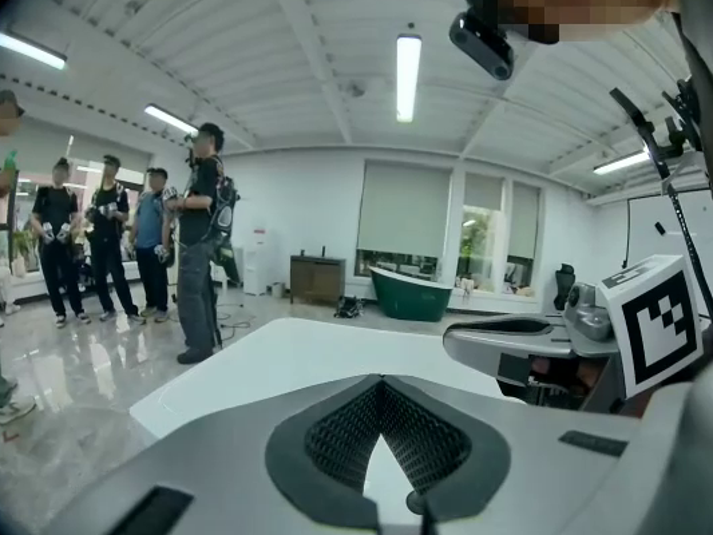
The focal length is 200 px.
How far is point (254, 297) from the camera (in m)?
2.939
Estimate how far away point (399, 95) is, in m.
1.641
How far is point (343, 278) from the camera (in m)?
3.125
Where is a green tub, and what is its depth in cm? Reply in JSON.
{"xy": [410, 296], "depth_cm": 273.5}
